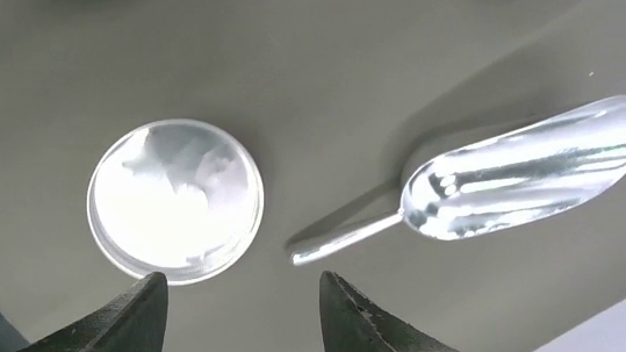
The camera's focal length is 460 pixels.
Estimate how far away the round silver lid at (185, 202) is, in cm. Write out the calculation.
True span ≈ 8.9 cm
Edge pixels: (89, 183), (260, 217)
Apparent span = √((260 − 89)² + (217 − 183)²) = 174 px
Depth = focal length × true span ÷ apparent span = 460 × 8.9 ÷ 174 = 23.5 cm
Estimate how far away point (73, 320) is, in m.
0.25
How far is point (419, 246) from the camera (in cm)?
28.1
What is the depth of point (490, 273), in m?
0.30
